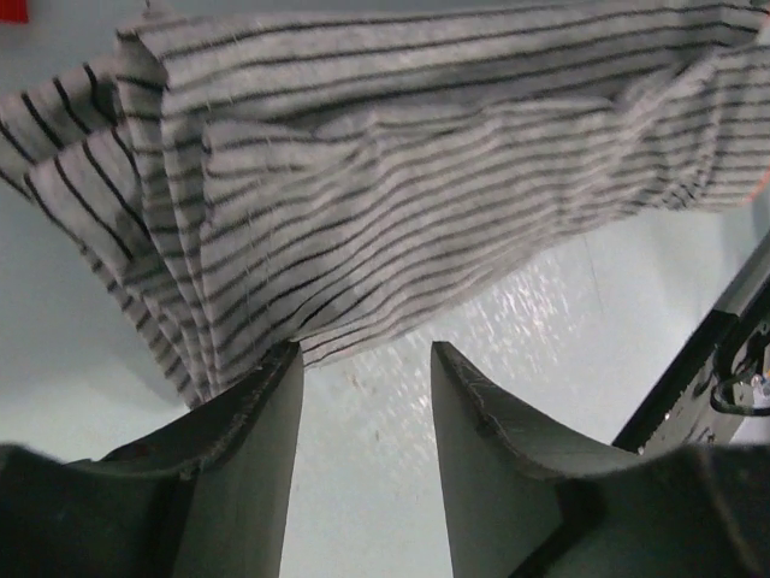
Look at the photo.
the striped cloth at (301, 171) camera distance: 0.12 m
the striped cloth L/R of the fingertips: left
